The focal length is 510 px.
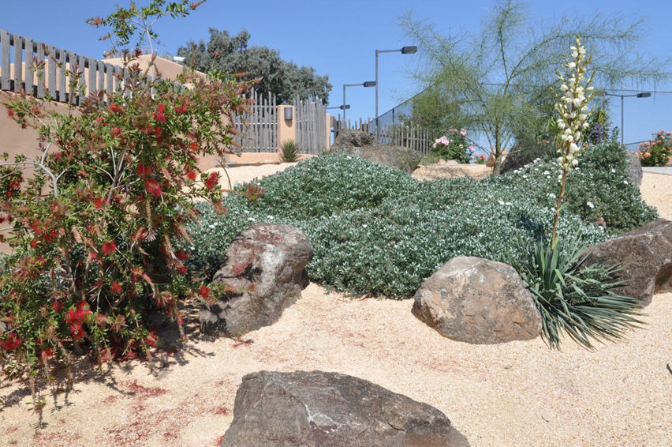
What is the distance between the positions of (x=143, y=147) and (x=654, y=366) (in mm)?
4332

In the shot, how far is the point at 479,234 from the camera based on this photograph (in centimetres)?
573

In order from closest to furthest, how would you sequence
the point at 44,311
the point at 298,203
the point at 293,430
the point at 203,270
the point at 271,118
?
the point at 293,430 < the point at 44,311 < the point at 203,270 < the point at 298,203 < the point at 271,118

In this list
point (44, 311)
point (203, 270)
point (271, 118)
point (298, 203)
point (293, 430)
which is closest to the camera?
point (293, 430)

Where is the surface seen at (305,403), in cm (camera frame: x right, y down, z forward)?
(-17, 102, 289)

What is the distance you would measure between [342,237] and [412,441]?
11.2 feet

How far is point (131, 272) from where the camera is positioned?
3.81 metres

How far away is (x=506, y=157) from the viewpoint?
13399mm

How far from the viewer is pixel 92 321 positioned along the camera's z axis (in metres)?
3.54

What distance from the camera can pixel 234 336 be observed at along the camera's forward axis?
4539 millimetres

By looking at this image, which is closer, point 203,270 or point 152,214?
point 152,214

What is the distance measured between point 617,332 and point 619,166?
16.5ft

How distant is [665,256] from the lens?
17.5 feet

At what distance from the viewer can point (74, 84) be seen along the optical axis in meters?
3.95

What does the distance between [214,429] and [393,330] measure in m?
2.02

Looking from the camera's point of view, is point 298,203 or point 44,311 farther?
point 298,203

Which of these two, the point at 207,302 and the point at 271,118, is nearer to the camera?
the point at 207,302

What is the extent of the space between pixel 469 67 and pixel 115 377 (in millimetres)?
11303

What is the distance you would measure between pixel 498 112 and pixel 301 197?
6.55 metres

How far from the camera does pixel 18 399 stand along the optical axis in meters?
3.57

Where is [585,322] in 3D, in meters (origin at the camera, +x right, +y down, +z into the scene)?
(2.37, 0.94, 4.86)

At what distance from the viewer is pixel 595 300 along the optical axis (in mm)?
5077

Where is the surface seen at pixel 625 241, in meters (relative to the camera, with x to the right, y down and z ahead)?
(3.00, 0.18, 5.30)
